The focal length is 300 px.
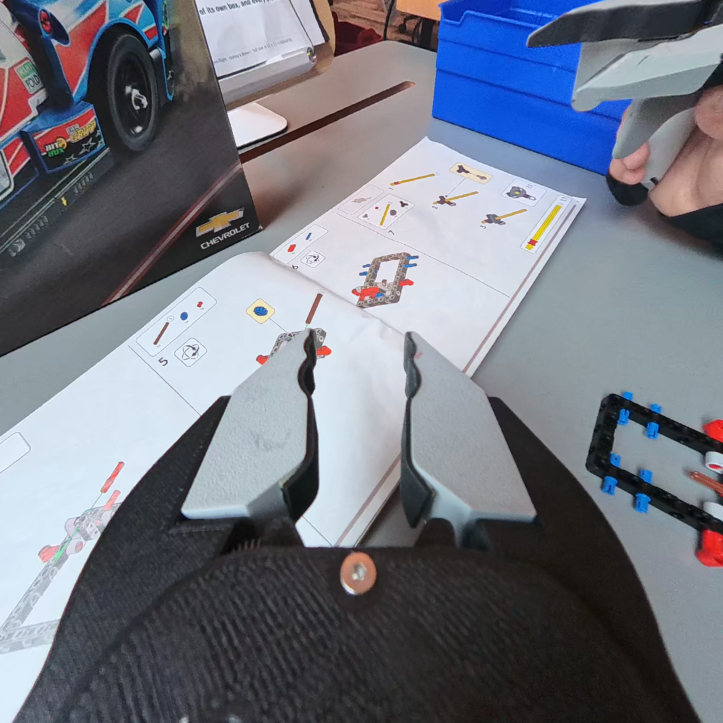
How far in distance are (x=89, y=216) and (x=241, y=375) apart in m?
0.14

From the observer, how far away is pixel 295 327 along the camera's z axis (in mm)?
212

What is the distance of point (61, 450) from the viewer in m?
0.17

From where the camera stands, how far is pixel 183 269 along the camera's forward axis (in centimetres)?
25.3

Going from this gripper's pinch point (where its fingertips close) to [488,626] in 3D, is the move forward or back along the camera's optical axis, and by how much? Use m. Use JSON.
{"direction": "back", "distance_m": 0.108}

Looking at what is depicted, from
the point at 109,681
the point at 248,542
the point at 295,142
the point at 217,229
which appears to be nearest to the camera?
the point at 109,681

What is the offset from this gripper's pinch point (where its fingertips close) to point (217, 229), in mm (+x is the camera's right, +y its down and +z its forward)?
(-120, -95, 101)

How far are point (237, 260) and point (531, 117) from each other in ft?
1.24

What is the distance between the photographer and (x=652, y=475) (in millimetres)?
176

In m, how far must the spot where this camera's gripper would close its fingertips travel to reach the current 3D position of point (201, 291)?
0.14

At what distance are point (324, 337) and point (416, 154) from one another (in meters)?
0.28

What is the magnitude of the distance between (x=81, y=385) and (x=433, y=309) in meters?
0.24

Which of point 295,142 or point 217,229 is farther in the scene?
point 295,142

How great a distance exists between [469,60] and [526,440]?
462 mm

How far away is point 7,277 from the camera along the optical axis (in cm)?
18.2

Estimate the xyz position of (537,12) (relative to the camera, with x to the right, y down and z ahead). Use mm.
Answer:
(245, -486, 423)

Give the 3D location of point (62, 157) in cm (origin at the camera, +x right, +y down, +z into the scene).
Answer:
(-16.6, -11.3, 16.8)

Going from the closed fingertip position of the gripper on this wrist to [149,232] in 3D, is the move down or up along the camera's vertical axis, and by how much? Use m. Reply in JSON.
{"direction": "up", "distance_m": 0.079}

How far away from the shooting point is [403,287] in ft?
0.79

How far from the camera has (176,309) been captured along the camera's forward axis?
0.21 metres

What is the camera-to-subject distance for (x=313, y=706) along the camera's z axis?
0.04m

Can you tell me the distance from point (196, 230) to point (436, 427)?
0.25 metres

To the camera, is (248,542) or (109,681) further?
(248,542)

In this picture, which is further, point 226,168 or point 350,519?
point 226,168

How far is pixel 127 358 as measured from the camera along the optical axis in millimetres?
199

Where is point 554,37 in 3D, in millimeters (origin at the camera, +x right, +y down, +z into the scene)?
(130, -219, 205)

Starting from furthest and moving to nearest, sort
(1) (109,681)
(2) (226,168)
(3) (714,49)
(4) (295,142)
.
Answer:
1. (4) (295,142)
2. (2) (226,168)
3. (3) (714,49)
4. (1) (109,681)
